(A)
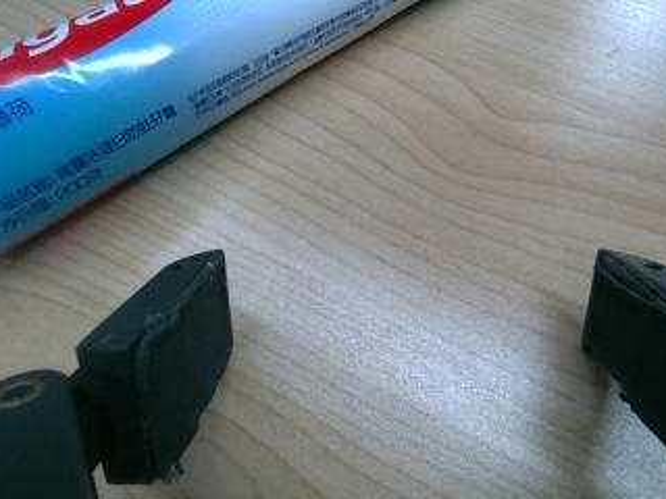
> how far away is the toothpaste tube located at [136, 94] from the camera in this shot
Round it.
About 11 centimetres
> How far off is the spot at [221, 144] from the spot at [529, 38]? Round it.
About 11 centimetres
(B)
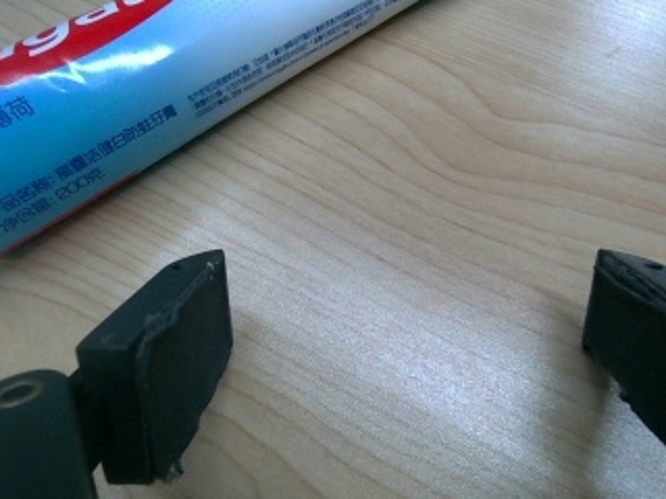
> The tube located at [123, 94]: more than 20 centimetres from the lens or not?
Nope
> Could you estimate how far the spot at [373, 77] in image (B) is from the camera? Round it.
About 14 centimetres
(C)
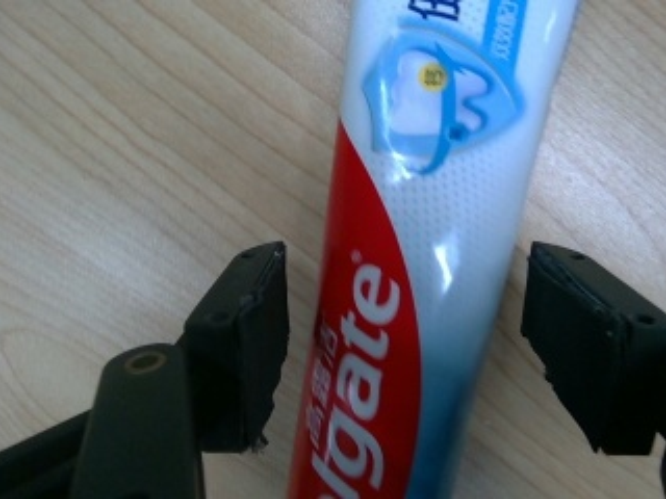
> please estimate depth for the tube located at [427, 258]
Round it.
About 9 centimetres
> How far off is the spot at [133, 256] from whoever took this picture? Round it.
About 13 centimetres
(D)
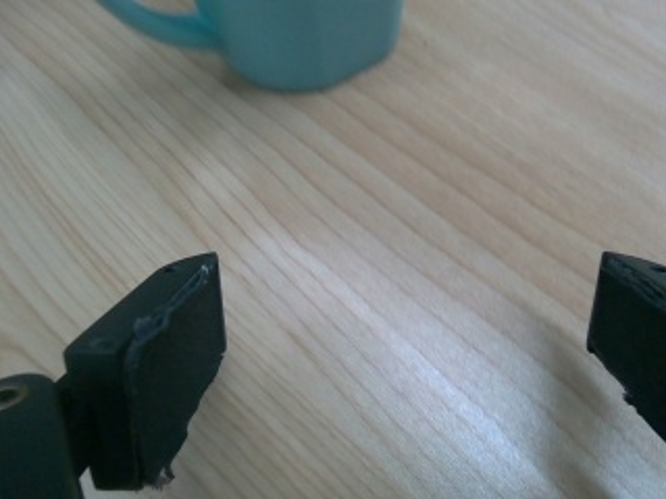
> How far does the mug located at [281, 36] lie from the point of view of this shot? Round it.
About 15 centimetres
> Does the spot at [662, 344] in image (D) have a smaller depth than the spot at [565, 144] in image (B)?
Yep
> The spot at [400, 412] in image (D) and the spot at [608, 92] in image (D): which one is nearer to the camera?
The spot at [400, 412] in image (D)
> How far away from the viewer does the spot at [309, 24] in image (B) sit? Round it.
About 13 centimetres
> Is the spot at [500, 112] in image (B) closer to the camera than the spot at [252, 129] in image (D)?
Yep
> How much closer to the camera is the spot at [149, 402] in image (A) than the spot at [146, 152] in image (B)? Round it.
5 centimetres
